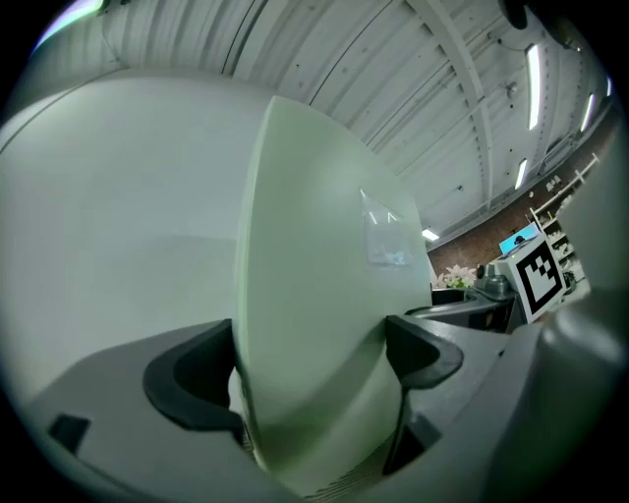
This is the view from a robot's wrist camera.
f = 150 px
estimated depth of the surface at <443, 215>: 10.1 ft.
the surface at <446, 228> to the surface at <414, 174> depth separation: 6.7 ft.
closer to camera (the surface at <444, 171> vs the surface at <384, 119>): The surface at <384, 119>.
